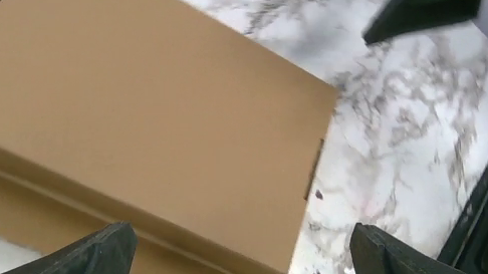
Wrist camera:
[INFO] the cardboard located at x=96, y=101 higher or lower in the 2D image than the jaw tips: Higher.
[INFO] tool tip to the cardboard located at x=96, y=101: 17 cm.
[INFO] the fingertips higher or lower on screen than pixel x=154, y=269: Higher.
